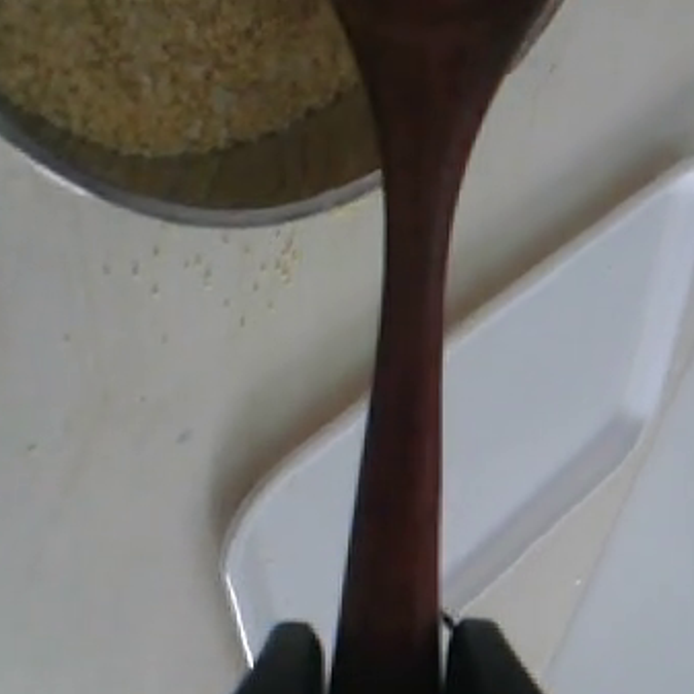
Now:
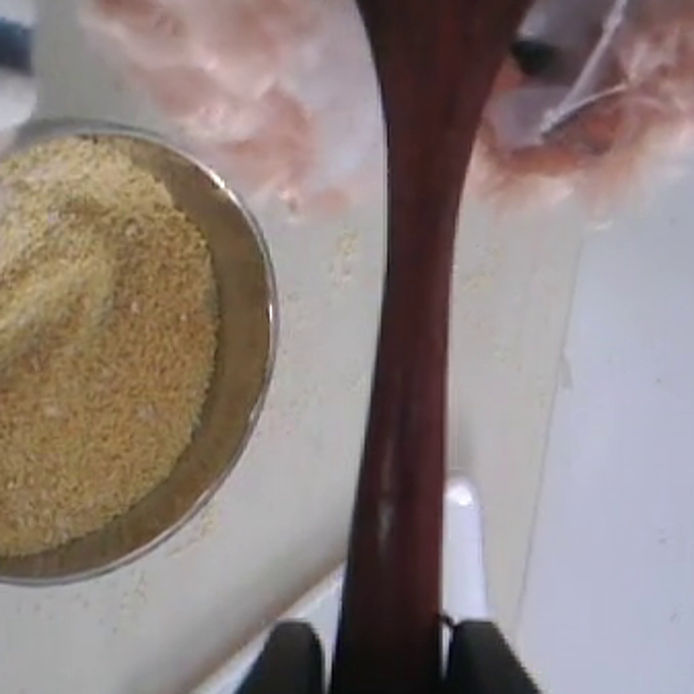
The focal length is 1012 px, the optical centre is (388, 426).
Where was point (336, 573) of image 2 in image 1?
[532, 273]
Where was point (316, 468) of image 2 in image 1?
[542, 107]
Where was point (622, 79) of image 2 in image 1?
out of view
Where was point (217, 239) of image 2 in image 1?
out of view
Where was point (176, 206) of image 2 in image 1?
out of view
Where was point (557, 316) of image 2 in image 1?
out of view
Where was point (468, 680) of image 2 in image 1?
on the gripper
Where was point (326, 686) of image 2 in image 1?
on the gripper
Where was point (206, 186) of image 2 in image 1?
out of view
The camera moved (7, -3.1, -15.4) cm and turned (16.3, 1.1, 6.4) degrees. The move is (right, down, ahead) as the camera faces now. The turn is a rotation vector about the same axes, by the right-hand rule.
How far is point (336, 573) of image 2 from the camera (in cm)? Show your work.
In image 1: (532, 273)
Lens distortion: small
With the camera's turn undone = (532, 273) rotated by (-16.3, -1.1, -6.4) degrees = (510, 548)
Parallax in x = 510 − 336 = 174 px
Pixels from centre = 510 − 388 = 122 px
Depth = (focal length × move right − pixels from centre × move ahead) / parallax = (1012 × 7 − 122 × (-15.4)) / 174 = (7084 − (-1878.8)) / 174 = 8962.8 / 174 = 51.5 cm
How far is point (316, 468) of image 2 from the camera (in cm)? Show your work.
In image 1: (542, 107)
Lens distortion: small
With the camera's turn undone = (542, 107) rotated by (-16.3, -1.1, -6.4) degrees = (496, 392)
Parallax in x = 496 − 316 = 180 px
Pixels from centre = 496 − 388 = 108 px
Depth = (focal length × move right − pixels from centre × move ahead) / parallax = (1012 × 7 − 108 × (-15.4)) / 180 = (7084 − (-1663.2)) / 180 = 8747.2 / 180 = 48.6 cm
